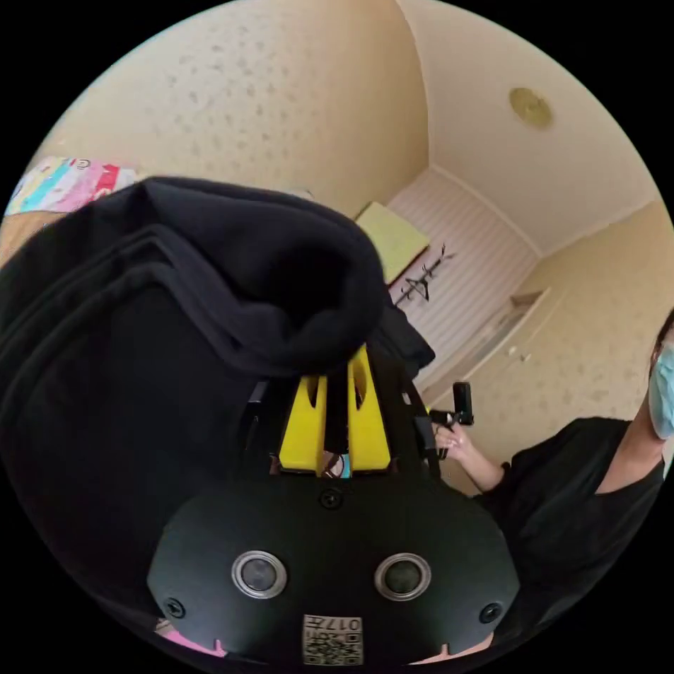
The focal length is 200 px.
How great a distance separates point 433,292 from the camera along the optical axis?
2.92m

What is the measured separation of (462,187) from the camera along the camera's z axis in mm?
2554

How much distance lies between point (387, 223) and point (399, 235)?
0.27 meters

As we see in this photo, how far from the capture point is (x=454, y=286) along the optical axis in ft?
9.19

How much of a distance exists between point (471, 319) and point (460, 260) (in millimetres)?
958

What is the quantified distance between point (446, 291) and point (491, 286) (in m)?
0.78

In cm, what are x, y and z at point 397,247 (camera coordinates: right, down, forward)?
(88.5, -131.0, 269.8)

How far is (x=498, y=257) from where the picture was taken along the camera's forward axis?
2.48m

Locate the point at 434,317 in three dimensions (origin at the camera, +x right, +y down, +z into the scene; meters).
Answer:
(1.553, -0.313, 2.960)

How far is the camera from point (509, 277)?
96.30 inches

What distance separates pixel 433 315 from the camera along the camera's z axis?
296.0 centimetres

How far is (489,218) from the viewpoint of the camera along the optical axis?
2456mm

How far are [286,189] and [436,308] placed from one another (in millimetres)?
2656

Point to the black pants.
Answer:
(174, 315)

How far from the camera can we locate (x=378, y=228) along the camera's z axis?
276.8 centimetres
